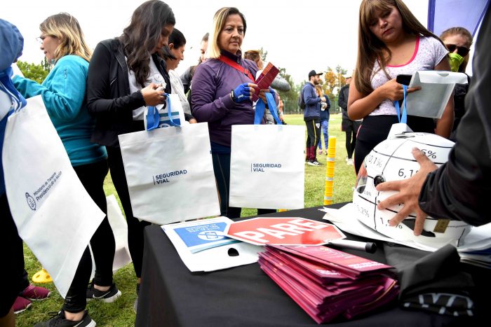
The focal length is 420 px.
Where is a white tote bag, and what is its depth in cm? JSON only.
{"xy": [47, 193], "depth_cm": 111.4}
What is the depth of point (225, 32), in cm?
186.9
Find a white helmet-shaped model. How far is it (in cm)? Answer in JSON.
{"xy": [400, 169], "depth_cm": 94.5}
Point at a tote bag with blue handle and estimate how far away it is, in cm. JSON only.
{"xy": [170, 170], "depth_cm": 159.1}
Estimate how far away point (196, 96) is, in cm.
185.3
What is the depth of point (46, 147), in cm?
114.6
